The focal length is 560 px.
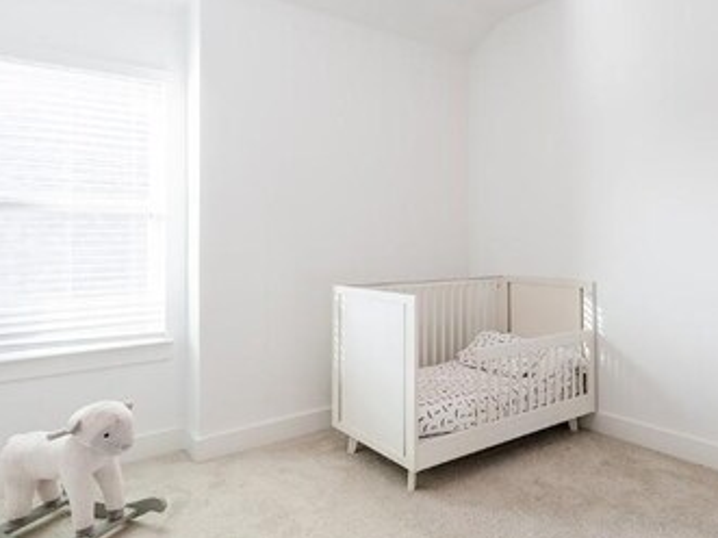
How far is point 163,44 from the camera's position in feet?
9.96

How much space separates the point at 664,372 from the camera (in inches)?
105

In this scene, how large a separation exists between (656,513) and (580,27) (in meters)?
2.46

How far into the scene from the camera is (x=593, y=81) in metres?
2.91

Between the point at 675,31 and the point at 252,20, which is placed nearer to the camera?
the point at 675,31

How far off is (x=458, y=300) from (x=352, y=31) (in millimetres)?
1741

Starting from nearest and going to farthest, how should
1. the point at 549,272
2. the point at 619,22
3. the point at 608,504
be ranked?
1. the point at 608,504
2. the point at 619,22
3. the point at 549,272

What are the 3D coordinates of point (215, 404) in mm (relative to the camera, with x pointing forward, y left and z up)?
(2944, 675, -653)

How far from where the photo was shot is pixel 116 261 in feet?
9.87

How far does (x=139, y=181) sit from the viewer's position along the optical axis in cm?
304

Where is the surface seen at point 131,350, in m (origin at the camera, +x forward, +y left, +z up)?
(2.98, 1.09, -0.38)

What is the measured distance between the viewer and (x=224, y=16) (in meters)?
2.88

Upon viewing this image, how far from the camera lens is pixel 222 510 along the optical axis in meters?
2.39

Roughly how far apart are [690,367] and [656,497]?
2.21ft

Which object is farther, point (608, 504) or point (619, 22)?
point (619, 22)

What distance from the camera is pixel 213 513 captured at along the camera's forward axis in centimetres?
237

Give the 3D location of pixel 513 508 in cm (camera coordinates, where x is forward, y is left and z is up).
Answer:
(224, -63, -95)

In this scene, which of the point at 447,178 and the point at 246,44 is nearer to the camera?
the point at 246,44

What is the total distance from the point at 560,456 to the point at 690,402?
0.68 metres

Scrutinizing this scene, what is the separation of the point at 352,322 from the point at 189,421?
3.20 feet

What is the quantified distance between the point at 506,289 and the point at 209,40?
87.2 inches

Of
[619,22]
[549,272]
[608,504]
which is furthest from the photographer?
[549,272]

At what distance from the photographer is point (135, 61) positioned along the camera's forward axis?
298 cm
